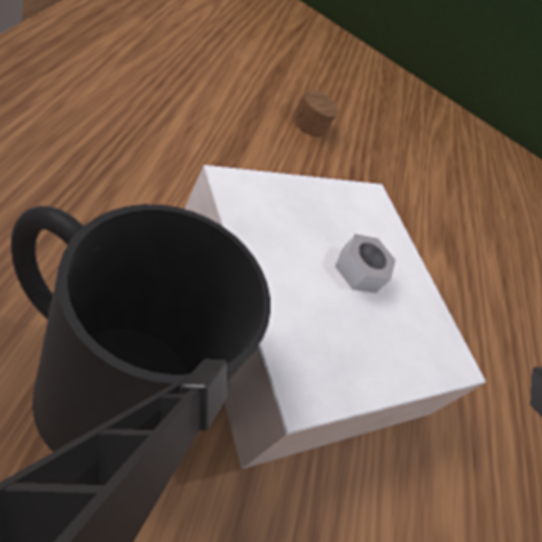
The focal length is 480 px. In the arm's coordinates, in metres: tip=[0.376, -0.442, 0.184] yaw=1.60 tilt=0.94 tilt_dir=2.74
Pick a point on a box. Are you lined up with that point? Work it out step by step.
Box: at (326, 323)
Spot straight below the gripper: (217, 498)
Error right in the picture ≈ 0.029 m
Error up in the picture ≈ 0.083 m
Picture right, in the arm's axes = (cos(yaw), sin(yaw)) = (cos(1.60), sin(1.60)) = (-0.029, 1.000)
Picture up, in the arm's axes = (-sin(yaw), cos(yaw)) = (-1.000, -0.029)
Move = error right × picture right + error up × picture up = 0.029 × (-0.029, 1.000) + 0.083 × (-1.000, -0.029) = (-0.084, 0.027) m
Goal = tip + move = (0.376, -0.442) + (-0.084, 0.027) = (0.292, -0.415) m
Length of the move = √((-0.084)² + 0.027²) = 0.088 m
Lined up (within 0.02 m)? 0.088 ≥ 0.02, so no
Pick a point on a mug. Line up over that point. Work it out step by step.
Mug: at (135, 308)
Spot straight below the gripper: (217, 498)
Error right in the picture ≈ -0.069 m
Error up in the picture ≈ 0.077 m
Picture right, in the arm's axes = (cos(yaw), sin(yaw)) = (cos(1.60), sin(1.60)) = (-0.029, 1.000)
Picture up, in the arm's axes = (-sin(yaw), cos(yaw)) = (-1.000, -0.029)
Move = error right × picture right + error up × picture up = -0.069 × (-0.029, 1.000) + 0.077 × (-1.000, -0.029) = (-0.075, -0.071) m
Goal = tip + move = (0.376, -0.442) + (-0.075, -0.071) = (0.301, -0.513) m
Length of the move = √((-0.075)² + (-0.071)²) = 0.103 m
Lined up before the move (within 0.02 m)? 0.103 ≥ 0.02, so no
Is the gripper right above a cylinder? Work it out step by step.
Cylinder: at (314, 114)
Spot straight below the gripper: (217, 498)
Error right in the picture ≈ 0.028 m
Error up in the picture ≈ 0.345 m
Picture right, in the arm's axes = (cos(yaw), sin(yaw)) = (cos(1.60), sin(1.60)) = (-0.029, 1.000)
Picture up, in the arm's axes = (-sin(yaw), cos(yaw)) = (-1.000, -0.029)
Move = error right × picture right + error up × picture up = 0.028 × (-0.029, 1.000) + 0.345 × (-1.000, -0.029) = (-0.346, 0.018) m
Goal = tip + move = (0.376, -0.442) + (-0.346, 0.018) = (0.030, -0.424) m
Length of the move = √((-0.346)² + 0.018²) = 0.346 m
Lined up (within 0.02 m)? 0.346 ≥ 0.02, so no
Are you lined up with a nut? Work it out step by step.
Nut: at (371, 256)
Spot straight below the gripper: (217, 498)
Error right in the picture ≈ 0.057 m
Error up in the picture ≈ 0.140 m
Picture right, in the arm's axes = (cos(yaw), sin(yaw)) = (cos(1.60), sin(1.60)) = (-0.029, 1.000)
Picture up, in the arm's axes = (-sin(yaw), cos(yaw)) = (-1.000, -0.029)
Move = error right × picture right + error up × picture up = 0.057 × (-0.029, 1.000) + 0.140 × (-1.000, -0.029) = (-0.142, 0.053) m
Goal = tip + move = (0.376, -0.442) + (-0.142, 0.053) = (0.234, -0.389) m
Length of the move = √((-0.142)² + 0.053²) = 0.152 m
Lined up (within 0.02 m)? 0.152 ≥ 0.02, so no
